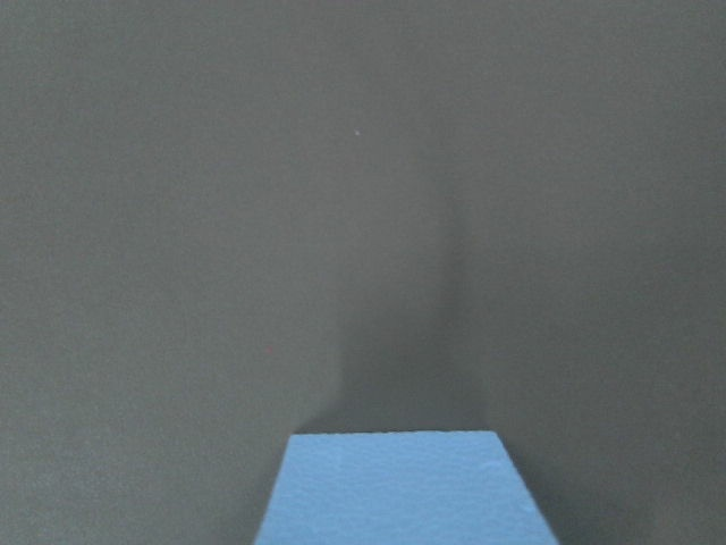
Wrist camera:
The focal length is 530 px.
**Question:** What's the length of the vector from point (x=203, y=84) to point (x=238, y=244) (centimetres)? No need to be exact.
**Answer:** about 5 centimetres

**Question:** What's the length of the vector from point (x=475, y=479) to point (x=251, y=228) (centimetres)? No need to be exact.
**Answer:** about 9 centimetres

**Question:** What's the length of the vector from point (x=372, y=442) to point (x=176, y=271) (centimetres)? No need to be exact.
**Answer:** about 7 centimetres

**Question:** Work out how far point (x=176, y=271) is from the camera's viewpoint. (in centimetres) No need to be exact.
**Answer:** about 15 centimetres

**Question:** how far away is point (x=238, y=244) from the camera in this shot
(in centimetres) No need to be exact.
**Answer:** about 15 centimetres

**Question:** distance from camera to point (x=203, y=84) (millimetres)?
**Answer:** about 146 millimetres

